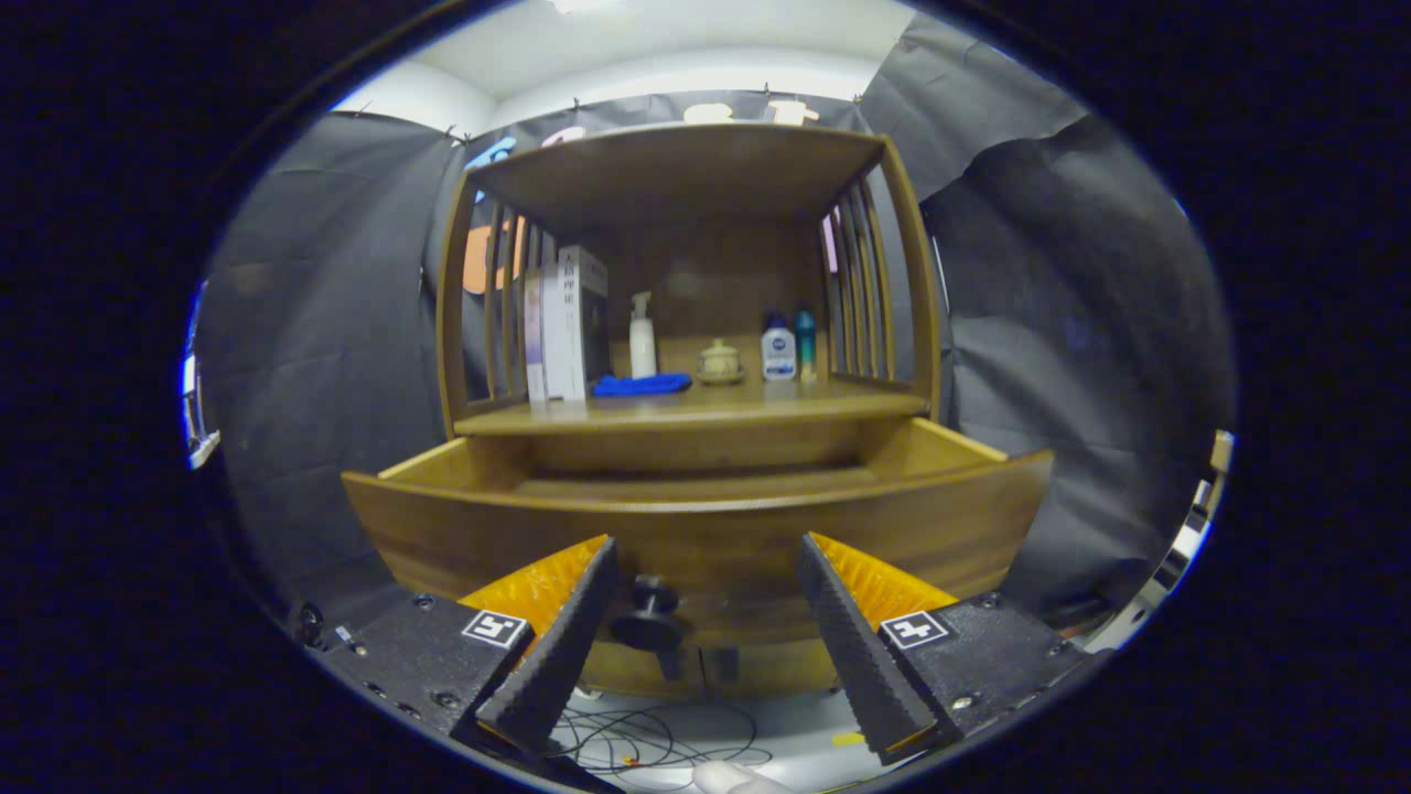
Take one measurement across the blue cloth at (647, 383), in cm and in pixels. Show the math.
Physical size ≈ 14.8 cm
Opposite edges: (595, 386), (690, 382)
Size in pixels = √((690 − 595)² + (386 − 382)²) = 95 px
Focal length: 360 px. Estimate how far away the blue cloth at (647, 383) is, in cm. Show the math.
Depth = focal length × physical size ÷ size in pixels = 360 × 14.8 ÷ 95 = 56.1 cm
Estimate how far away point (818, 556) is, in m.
0.122
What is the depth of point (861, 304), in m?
0.491
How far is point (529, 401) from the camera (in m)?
0.512
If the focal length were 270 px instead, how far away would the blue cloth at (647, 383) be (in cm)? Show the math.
Depth = focal length × physical size ÷ size in pixels = 270 × 14.8 ÷ 95 = 42.1 cm
